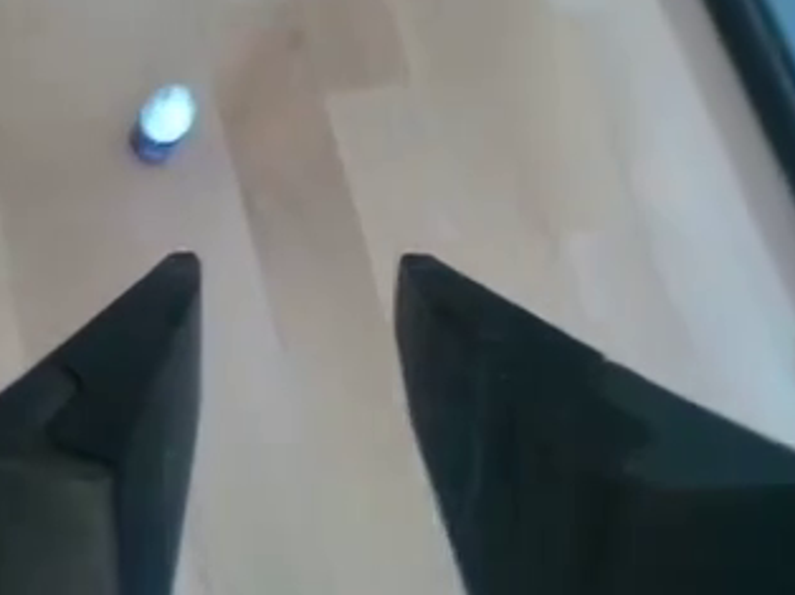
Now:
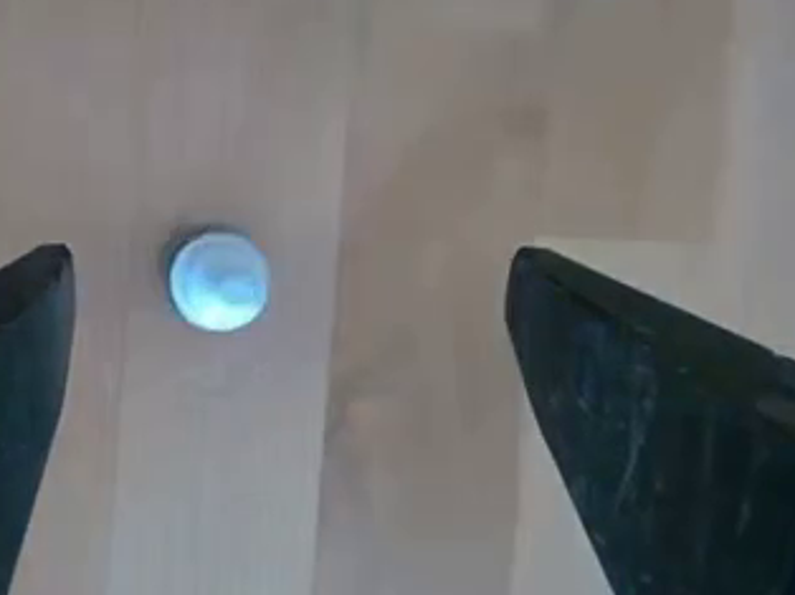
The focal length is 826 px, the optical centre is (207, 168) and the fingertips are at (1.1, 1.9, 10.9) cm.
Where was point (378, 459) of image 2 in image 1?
[273, 200]
